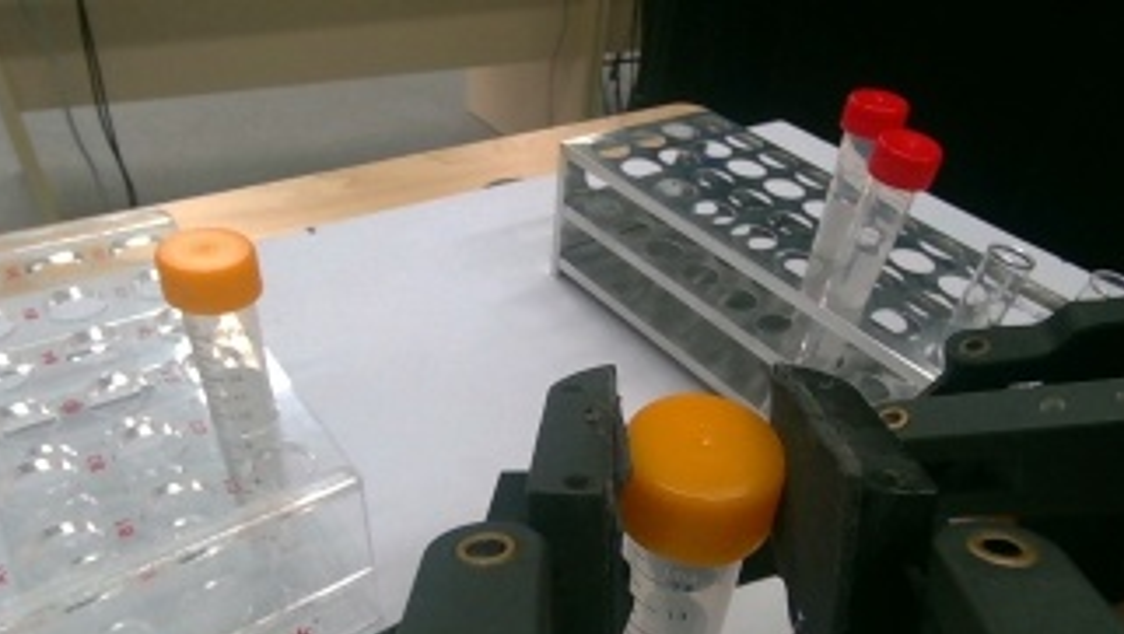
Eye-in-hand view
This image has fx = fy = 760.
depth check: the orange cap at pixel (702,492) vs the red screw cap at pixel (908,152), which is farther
the red screw cap
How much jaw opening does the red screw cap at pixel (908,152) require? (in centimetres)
1.9 centimetres
